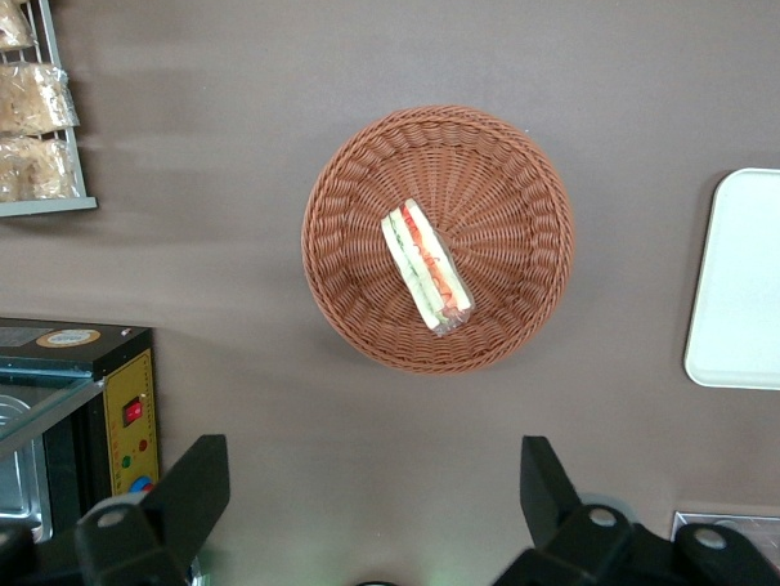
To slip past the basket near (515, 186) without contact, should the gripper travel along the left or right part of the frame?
left
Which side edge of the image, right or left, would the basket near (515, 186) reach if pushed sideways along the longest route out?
left
